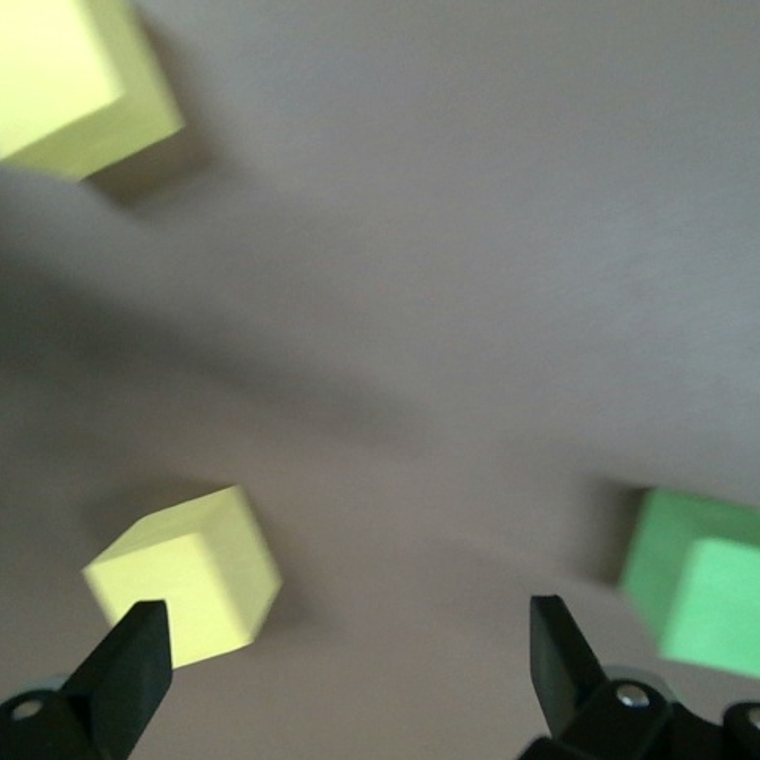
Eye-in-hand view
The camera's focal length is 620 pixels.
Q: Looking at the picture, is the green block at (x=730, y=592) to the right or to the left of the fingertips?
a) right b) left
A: a
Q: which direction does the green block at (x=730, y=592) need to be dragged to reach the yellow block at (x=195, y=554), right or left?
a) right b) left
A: b
